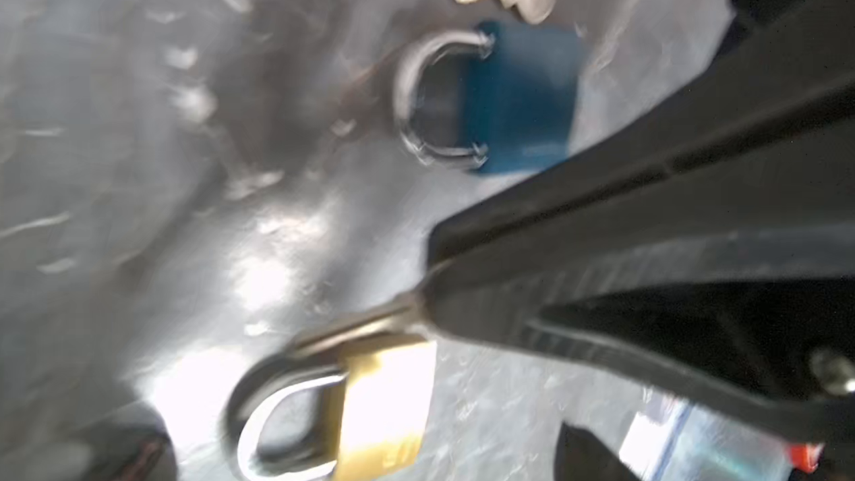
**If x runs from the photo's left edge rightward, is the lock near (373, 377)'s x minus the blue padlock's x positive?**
no

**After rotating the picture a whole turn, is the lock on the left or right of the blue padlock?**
left

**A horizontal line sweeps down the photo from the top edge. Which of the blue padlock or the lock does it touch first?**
the blue padlock

